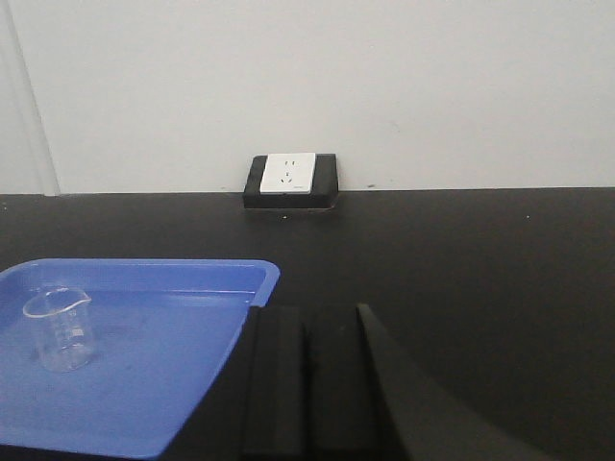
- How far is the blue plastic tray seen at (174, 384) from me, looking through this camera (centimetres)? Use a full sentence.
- The range from the camera to the blue plastic tray seen at (174, 384) is 38.6 centimetres.
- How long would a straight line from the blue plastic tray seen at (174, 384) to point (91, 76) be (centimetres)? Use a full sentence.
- The vector from the blue plastic tray seen at (174, 384) to point (91, 76) has a length of 67.8 centimetres.
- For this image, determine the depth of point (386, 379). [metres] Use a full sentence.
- The camera sees point (386, 379) at a depth of 0.085 metres.
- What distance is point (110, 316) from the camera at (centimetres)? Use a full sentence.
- The distance between the lens and point (110, 316) is 49.4 centimetres.
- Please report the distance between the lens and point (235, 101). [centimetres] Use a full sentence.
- Point (235, 101) is at a depth of 82.3 centimetres.
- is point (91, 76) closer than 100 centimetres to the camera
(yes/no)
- Yes.
